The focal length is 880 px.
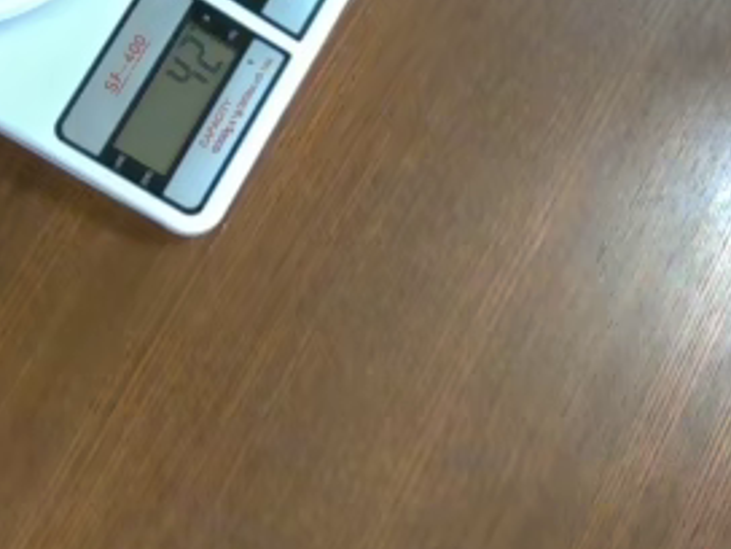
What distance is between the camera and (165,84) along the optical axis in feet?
0.97

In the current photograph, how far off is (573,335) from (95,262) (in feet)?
0.57

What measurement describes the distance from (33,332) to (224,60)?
0.12 metres

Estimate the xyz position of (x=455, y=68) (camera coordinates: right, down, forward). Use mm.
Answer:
(33, -77, 336)

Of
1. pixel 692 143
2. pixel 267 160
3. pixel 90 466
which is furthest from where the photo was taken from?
pixel 692 143

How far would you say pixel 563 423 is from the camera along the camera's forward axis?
12.66 inches

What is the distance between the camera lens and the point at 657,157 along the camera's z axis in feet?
1.13

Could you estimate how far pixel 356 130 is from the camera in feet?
1.07

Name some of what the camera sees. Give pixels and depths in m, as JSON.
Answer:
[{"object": "scale", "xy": [60, 22], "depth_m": 0.289}]

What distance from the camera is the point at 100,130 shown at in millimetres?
289

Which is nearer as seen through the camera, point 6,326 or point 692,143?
point 6,326

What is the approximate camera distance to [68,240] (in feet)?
0.99

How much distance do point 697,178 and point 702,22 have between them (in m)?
0.06

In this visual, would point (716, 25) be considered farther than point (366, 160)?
Yes

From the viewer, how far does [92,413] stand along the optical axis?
293 mm

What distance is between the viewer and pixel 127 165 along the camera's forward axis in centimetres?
29.0

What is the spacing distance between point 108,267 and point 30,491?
81mm

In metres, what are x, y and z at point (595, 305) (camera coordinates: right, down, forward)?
(0.084, 0.012, 0.331)
